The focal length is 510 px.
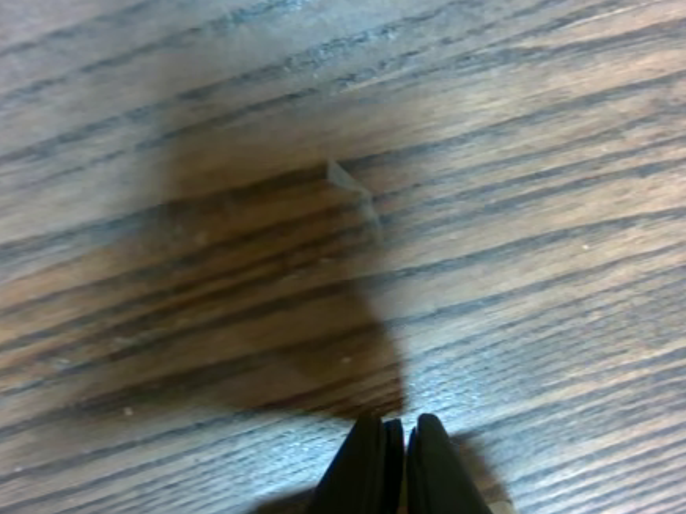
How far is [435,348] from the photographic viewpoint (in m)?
0.101

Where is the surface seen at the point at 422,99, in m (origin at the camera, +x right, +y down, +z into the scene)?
(0.014, -0.028, 0.089)

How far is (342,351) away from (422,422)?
0.069 ft

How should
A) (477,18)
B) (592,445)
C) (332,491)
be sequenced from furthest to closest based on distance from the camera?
1. (592,445)
2. (477,18)
3. (332,491)

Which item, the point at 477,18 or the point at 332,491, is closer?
the point at 332,491

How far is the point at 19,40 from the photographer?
0.266 feet

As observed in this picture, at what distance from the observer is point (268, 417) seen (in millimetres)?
101

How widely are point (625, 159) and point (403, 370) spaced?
6.0 centimetres

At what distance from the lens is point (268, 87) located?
86 millimetres

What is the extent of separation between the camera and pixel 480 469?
4.31 inches

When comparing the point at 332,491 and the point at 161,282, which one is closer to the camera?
the point at 332,491

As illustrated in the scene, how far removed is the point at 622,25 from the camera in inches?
3.51

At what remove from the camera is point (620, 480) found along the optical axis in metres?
0.115

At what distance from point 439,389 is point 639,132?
6.4 centimetres

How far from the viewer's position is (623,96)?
92 millimetres

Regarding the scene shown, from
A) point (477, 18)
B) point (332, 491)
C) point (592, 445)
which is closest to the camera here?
point (332, 491)

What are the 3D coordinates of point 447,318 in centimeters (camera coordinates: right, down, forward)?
(2.1, 1.2, 10.0)

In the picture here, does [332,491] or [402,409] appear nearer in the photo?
[332,491]

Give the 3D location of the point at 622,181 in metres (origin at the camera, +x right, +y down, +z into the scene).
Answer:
(0.055, -0.015, 0.096)

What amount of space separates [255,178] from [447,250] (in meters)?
0.037

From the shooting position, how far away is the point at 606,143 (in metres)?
0.094

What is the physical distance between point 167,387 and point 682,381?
11.1cm

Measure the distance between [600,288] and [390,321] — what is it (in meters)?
0.044
